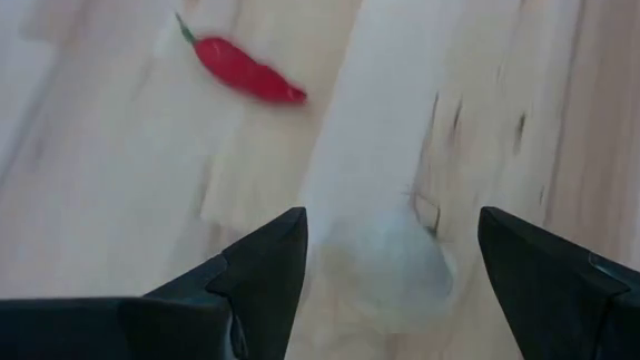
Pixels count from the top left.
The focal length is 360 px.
* **the whitish garlic bulb located at x=392, y=276 observed depth (centimeters):** 11
